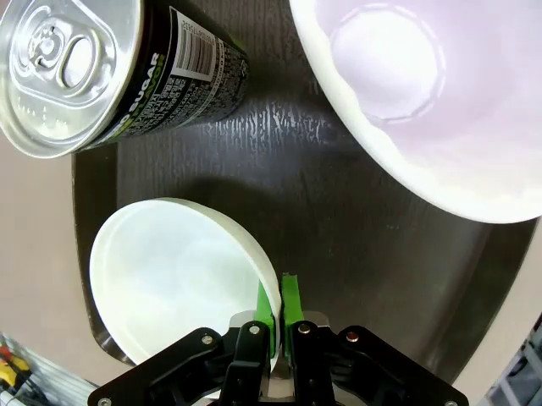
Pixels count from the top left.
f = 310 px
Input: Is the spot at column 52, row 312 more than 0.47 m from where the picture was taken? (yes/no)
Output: no
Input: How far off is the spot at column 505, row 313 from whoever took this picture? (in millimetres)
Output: The camera is 193 mm from the spot at column 505, row 313.
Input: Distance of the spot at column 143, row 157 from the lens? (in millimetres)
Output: Roughly 175 mm from the viewpoint.
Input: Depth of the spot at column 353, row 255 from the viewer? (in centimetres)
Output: Its depth is about 18.3 cm.
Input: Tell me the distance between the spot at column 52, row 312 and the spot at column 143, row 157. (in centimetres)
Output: 20.1 cm
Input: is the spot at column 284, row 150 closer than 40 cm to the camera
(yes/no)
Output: yes
